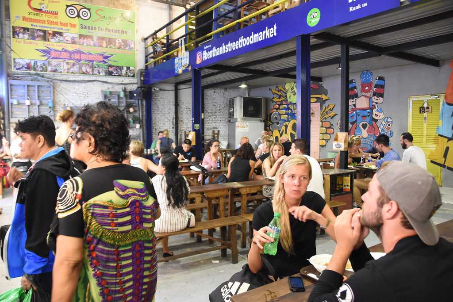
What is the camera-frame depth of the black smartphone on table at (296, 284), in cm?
171.0
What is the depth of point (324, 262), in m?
1.96
